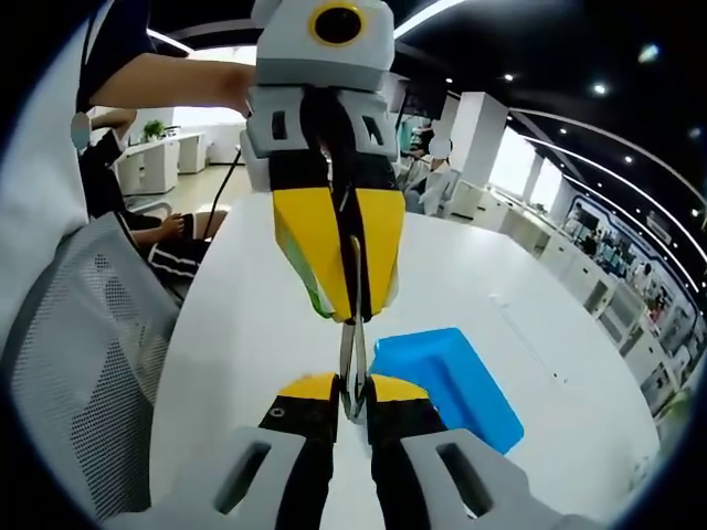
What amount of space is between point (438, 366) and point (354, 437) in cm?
14.7

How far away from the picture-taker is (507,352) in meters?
0.321

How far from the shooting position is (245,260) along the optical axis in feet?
1.210

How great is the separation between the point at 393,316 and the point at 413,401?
0.875 feet

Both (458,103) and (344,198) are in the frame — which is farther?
(458,103)

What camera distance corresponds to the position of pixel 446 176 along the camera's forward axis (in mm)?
2019

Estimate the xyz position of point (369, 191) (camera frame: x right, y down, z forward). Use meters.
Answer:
(0.006, -0.031, 0.088)

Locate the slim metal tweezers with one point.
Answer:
[354,359]

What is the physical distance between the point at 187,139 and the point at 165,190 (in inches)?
45.82

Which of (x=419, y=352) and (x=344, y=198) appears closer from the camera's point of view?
(x=344, y=198)

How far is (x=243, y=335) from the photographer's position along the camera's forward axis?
25.0cm

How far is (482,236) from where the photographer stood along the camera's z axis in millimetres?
835

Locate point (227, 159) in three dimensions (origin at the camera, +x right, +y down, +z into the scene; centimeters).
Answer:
(-244.6, -210.2, 360.4)

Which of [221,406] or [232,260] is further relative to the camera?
[232,260]

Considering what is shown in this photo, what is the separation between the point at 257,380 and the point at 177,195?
3.164m

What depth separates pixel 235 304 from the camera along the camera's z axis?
0.285m

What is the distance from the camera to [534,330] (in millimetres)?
388

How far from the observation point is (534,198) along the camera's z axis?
4497 mm
